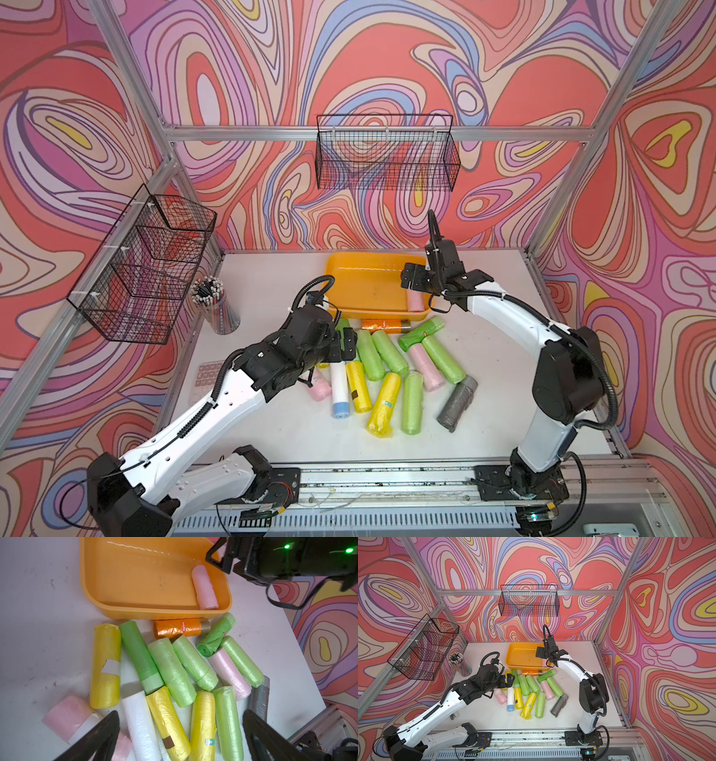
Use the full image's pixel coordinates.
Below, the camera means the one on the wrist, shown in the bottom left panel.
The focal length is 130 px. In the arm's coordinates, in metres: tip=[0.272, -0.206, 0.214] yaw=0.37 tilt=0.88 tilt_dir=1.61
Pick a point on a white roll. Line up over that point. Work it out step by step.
White roll: pixel (141, 726)
Going straight down, the gripper lands at: (147, 704)
Offset right in the image ≈ -0.009 m
Offset up in the image ≈ -0.034 m
Image right, in the arm's axes = (cos(yaw), sin(yaw)) = (cos(0.37), sin(0.37)) = (0.932, 0.362)
Image up, in the arm's axes = (-sin(yaw), cos(yaw)) = (-0.362, 0.932)
Move = offset right × image right + offset up × image up = -0.009 × (0.932, 0.362) + (-0.034) × (-0.362, 0.932) = (0.004, -0.035) m
Goal = tip + move = (0.272, -0.206) + (0.004, -0.035) = (0.276, -0.241) m
Length of the move = √(0.004² + (-0.035)²) = 0.035 m
Lined up before moving (within 0.02 m)? 0.035 ≥ 0.02, so no
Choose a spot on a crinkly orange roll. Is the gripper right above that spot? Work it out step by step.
Crinkly orange roll: pixel (178, 629)
Going straight down, the gripper lands at: (147, 704)
Offset right in the image ≈ 0.058 m
Offset up in the image ≈ 0.155 m
Image right, in the arm's axes = (cos(yaw), sin(yaw)) = (cos(0.37), sin(0.37)) = (0.932, 0.362)
Image up, in the arm's axes = (-sin(yaw), cos(yaw)) = (-0.362, 0.932)
Move = offset right × image right + offset up × image up = 0.058 × (0.932, 0.362) + 0.155 × (-0.362, 0.932) = (-0.002, 0.165) m
Goal = tip + move = (0.272, -0.206) + (-0.002, 0.165) = (0.270, -0.041) m
Length of the move = √((-0.002)² + 0.165²) = 0.165 m
Lined up (within 0.02 m)? 0.165 ≥ 0.02, so no
